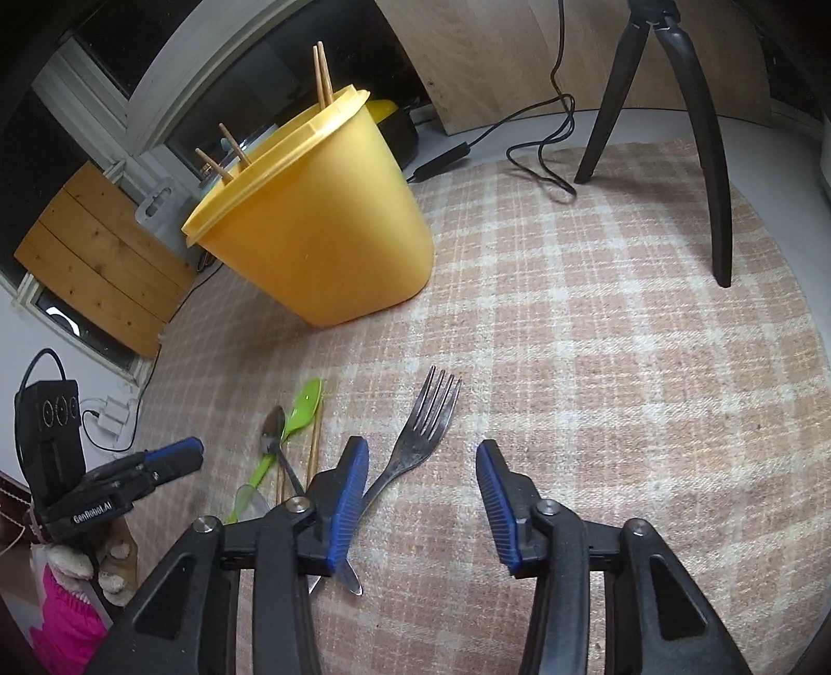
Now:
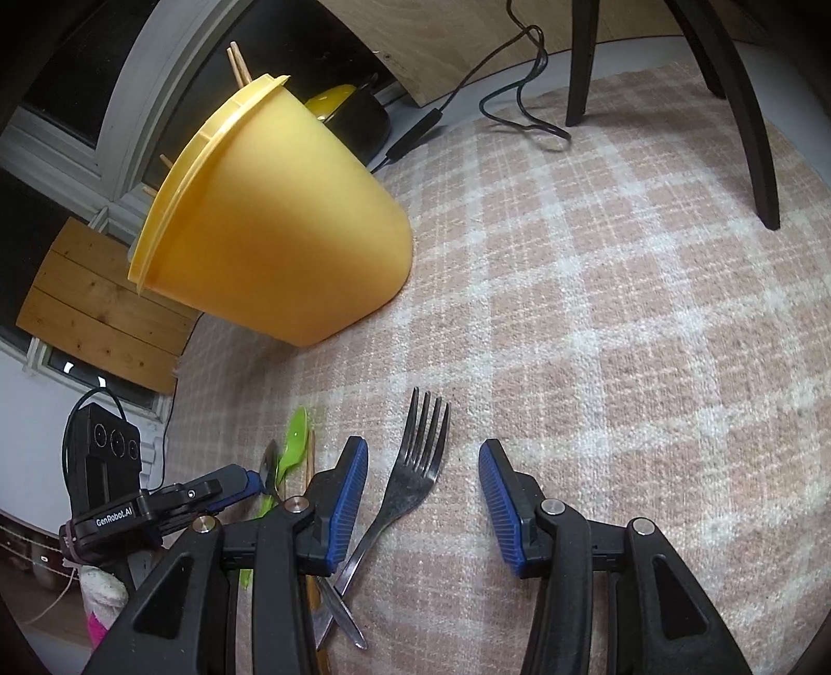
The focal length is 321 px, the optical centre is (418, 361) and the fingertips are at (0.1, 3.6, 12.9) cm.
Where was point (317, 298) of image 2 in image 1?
[351, 285]
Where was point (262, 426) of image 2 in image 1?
[265, 394]
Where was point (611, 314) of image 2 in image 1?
[586, 332]
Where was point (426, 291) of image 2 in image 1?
[442, 296]
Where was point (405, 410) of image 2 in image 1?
[416, 386]
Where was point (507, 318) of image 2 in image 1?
[507, 325]
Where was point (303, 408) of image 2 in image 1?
[314, 379]
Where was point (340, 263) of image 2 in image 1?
[380, 260]
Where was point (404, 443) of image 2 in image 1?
[414, 411]
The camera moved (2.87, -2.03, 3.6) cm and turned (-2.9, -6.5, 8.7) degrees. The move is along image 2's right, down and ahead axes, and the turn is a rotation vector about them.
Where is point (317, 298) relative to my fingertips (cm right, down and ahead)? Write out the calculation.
Match in image 1: (351, 285)
Lens distortion: small
With the camera's turn undone = (351, 285) rotated by (2.9, 6.5, -8.7) degrees = (376, 278)
Shift in x = 376 - 317 = 59 px
Pixels from centre = 376 - 418 = -42 px
Depth = (focal length · move right - pixels from centre · move ahead) / shift = (321 · 2.87 - (-42) · 3.6) / 59 = (921.27 - (-151.2)) / 59 = 1072.47 / 59 = 18.2 cm
Right of the camera ≈ -6.0 cm
Down from the camera ≈ -3.7 cm
Offset = (right, down, depth) - fingertips = (-6.0, -3.7, 18.2) - (0.1, 3.6, 12.9) = (-6.1, -7.3, 5.3) cm
Between the fingers? no
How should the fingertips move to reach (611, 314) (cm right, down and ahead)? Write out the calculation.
Match in image 1: (586, 332)
Lens distortion: large, but it mostly cancels out here
With the camera's turn undone = (586, 332) rotated by (2.9, 6.5, -8.7) degrees = (629, 283)
Shift in y = 283 - 314 = -31 px
Pixels from centre = 283 - 361 = -78 px
Depth = (focal length · move down - pixels from centre · move ahead) / shift = (321 · (-2.03) - (-78) · 3.6) / (-31) = (-651.63 - (-280.8)) / (-31) = -370.83 / (-31) = 12.0 cm
Right of the camera ≈ 8.4 cm
Down from the camera ≈ -2.0 cm
Offset = (right, down, depth) - fingertips = (8.4, -2.0, 12.0) - (0.1, 3.6, 12.9) = (8.3, -5.6, -0.9) cm
Between the fingers? no
